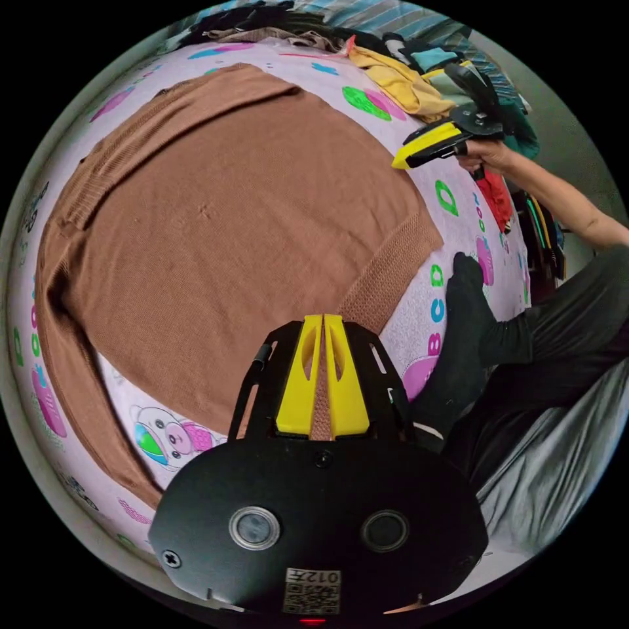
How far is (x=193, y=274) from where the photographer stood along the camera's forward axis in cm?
16.2

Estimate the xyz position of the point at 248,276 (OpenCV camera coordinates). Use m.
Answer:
(-0.071, -0.047, 0.181)

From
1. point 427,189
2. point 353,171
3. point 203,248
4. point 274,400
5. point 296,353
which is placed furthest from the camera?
point 427,189

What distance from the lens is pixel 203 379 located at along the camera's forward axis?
173mm

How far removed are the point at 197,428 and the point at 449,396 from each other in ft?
1.24

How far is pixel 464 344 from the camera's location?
0.26 metres

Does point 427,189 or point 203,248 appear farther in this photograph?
point 427,189

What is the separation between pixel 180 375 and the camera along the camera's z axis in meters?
0.16

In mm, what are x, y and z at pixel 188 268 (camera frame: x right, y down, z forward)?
(-134, -55, 160)

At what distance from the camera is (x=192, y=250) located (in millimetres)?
159

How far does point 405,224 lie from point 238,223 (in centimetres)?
23.8

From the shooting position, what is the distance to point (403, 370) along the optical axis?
268 mm

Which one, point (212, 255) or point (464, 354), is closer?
point (212, 255)

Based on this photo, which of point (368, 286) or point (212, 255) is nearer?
point (212, 255)

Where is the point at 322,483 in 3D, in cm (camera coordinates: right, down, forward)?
(0.1, 4.6, 4.1)

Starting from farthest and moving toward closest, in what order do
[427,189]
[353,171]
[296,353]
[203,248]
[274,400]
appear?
[427,189], [353,171], [203,248], [296,353], [274,400]

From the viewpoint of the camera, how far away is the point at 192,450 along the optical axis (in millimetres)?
172

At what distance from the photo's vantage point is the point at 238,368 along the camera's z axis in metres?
0.18

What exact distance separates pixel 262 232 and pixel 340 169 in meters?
0.15

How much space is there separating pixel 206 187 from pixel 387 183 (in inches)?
10.28

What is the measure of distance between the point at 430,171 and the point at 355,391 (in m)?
0.49

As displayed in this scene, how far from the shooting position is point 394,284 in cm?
24.2

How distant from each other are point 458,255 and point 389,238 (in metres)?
0.20
